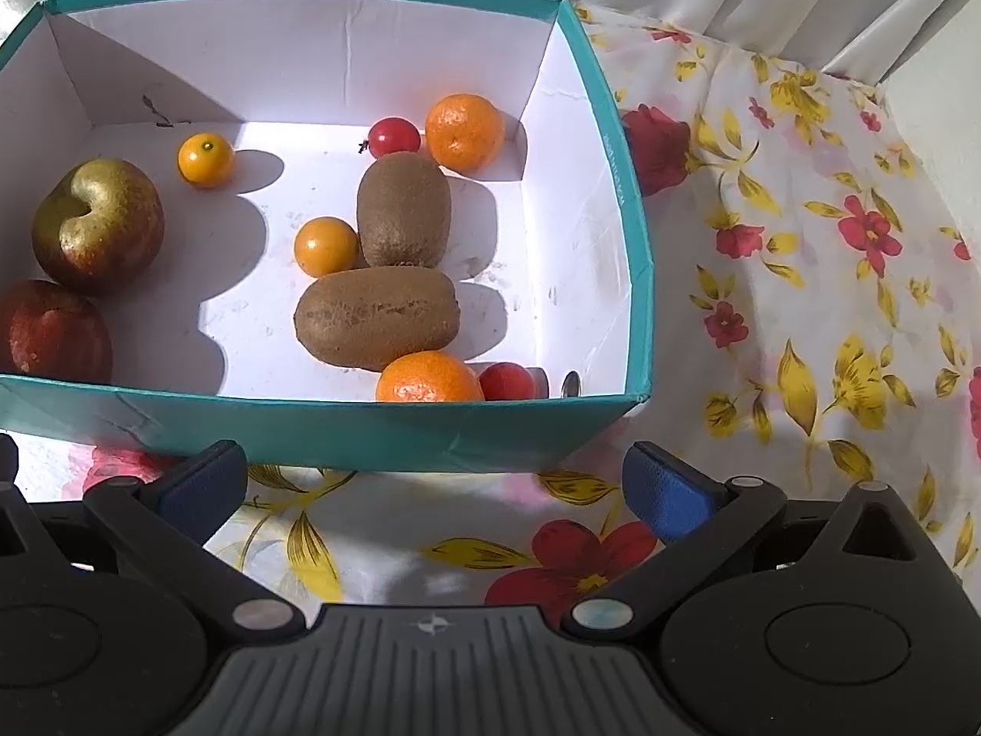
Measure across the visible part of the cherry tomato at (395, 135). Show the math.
Actual size ~ 2.9 cm
Opposite edges: (368, 140), (419, 131)
Size in the image = sqrt((419 - 368)**2 + (140 - 131)**2) = 52 px
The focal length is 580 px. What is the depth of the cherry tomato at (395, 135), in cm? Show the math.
Depth = focal length * actual size / size in the image = 580 * 2.9 / 52 = 32.3 cm
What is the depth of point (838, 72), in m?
0.457
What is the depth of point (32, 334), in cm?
19.8
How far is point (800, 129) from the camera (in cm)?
40.2
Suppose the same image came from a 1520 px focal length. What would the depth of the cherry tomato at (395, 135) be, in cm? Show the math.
Depth = focal length * actual size / size in the image = 1520 * 2.9 / 52 = 84.8 cm
